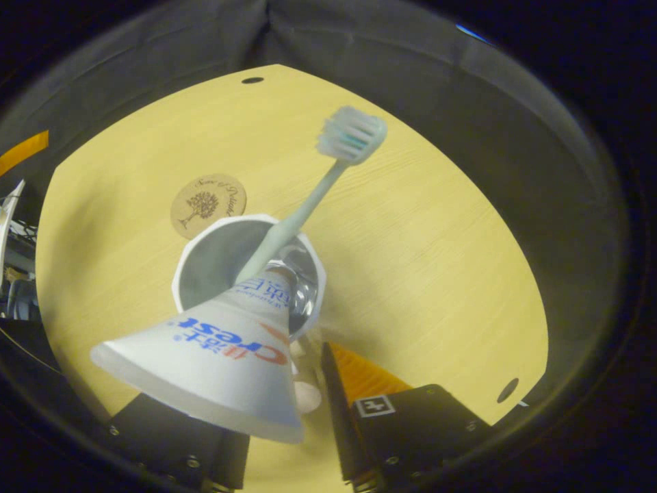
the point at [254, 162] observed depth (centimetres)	28.7
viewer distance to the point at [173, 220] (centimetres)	23.4
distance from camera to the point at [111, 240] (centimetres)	20.8
